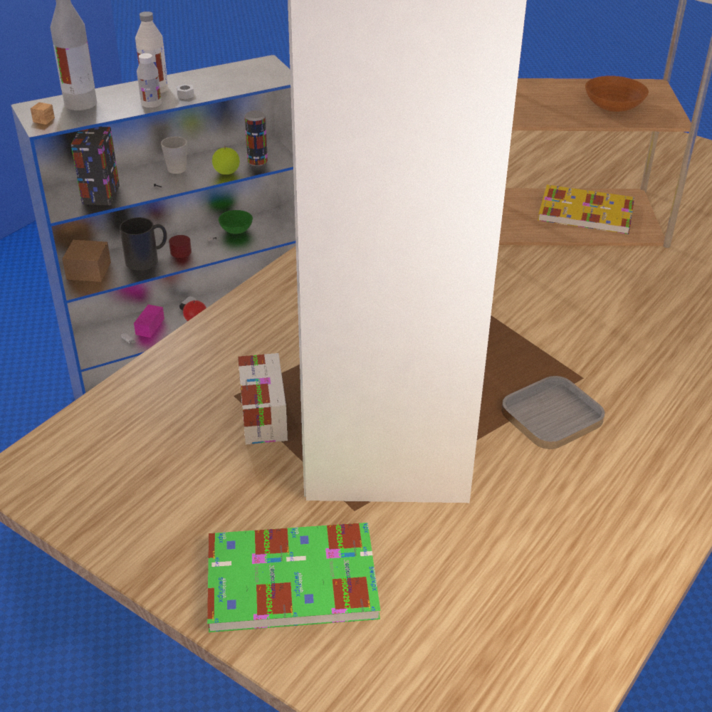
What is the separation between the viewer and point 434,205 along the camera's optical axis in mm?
1161

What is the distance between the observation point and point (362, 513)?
4.750 ft

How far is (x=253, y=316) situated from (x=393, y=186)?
2.310 feet

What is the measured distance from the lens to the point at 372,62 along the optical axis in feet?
3.466

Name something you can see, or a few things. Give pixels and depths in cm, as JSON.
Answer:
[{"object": "book", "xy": [587, 208], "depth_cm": 205.5}]

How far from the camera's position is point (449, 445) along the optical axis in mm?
1395

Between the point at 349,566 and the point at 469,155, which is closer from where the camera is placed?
the point at 469,155

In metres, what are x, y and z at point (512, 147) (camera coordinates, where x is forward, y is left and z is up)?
(2.305, -0.351, 0.467)

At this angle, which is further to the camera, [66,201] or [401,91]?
[66,201]

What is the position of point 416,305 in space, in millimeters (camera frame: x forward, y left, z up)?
(1249, -73, 61)

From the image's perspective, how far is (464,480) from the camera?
143.7 cm

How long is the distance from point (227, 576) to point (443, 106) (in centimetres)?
65.5

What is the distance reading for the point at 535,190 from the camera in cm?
214.1

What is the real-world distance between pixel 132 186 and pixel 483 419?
134.7 cm

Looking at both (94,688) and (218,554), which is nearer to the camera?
(218,554)

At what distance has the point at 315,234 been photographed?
3.896 ft

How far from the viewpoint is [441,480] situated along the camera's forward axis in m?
1.438

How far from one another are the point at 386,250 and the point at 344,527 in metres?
0.412
